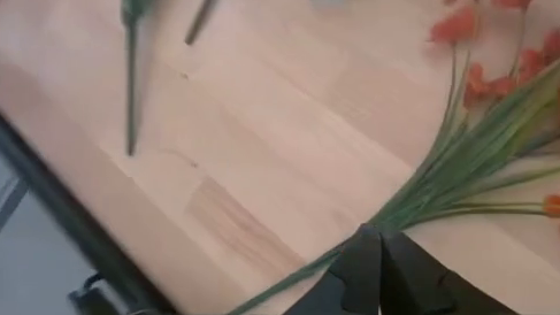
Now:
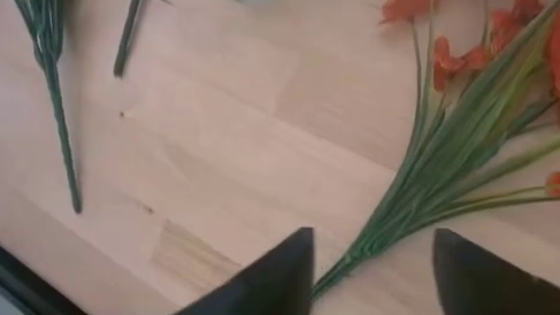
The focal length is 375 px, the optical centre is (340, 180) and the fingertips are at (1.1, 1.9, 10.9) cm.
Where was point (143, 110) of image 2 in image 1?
[204, 76]
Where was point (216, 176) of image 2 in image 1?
[259, 145]
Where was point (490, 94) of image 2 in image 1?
[508, 118]
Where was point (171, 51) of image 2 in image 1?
[240, 30]
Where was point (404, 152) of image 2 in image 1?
[426, 153]
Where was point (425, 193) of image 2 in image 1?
[437, 191]
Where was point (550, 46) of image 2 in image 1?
out of view
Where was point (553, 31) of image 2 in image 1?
out of view
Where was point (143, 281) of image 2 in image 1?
[177, 226]
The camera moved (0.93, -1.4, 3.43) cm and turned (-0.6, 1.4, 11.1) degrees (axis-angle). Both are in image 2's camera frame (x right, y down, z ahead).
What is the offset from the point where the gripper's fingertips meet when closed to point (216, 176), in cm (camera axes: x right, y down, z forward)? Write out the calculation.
Same point in image 1: (259, 145)
Lens distortion: small
Without the rotation = (259, 145) rotated by (0.6, -1.4, -11.1) degrees = (244, 158)
Parallax in x = 244 - 216 = 28 px
Pixels from centre = 244 - 340 = -96 px
Depth = (focal length * move right - pixels from centre * move ahead) / parallax = (375 * 0.93 - (-96) * 3.43) / 28 = (348.75 - (-329.28)) / 28 = 678.03 / 28 = 24.2 cm
Right of the camera = (x - centre x) * depth / focal length = (216 - 340) * 24.2 / 375 = -8.0 cm
Down from the camera = (y - centre y) * depth / focal length = (176 - 180) * 24.2 / 375 = -0.3 cm
From the fingertips = (right, down, depth) - fingertips = (-8.0, -0.3, 24.2) - (1.1, 1.9, 10.9) = (-9.1, -2.2, 13.3) cm
If I closed now, would that point be between the fingertips? no
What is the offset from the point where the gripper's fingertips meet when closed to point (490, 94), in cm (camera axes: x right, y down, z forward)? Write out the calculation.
Same point in image 1: (508, 118)
Lens distortion: small
Without the rotation = (508, 118) rotated by (0.6, -1.4, -11.1) degrees = (482, 85)
Parallax in y = 85 - 94 = -9 px, too small to triangulate
Depth: about 19.1 cm
Right of the camera = (x - centre x) * depth / focal length = (490 - 340) * 19.1 / 375 = 7.6 cm
Down from the camera = (y - centre y) * depth / focal length = (94 - 180) * 19.1 / 375 = -4.4 cm
From the fingertips = (right, down, depth) - fingertips = (7.6, -4.4, 19.1) - (1.1, 1.9, 10.9) = (6.5, -6.3, 8.2) cm
If I closed now, would that point be between the fingertips? no
